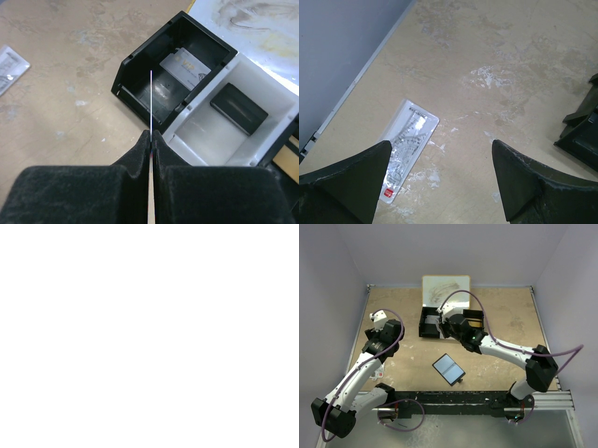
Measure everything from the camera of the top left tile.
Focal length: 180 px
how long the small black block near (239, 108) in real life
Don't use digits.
Eighty-nine millimetres.
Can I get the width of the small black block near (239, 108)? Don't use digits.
Fifty-four millimetres.
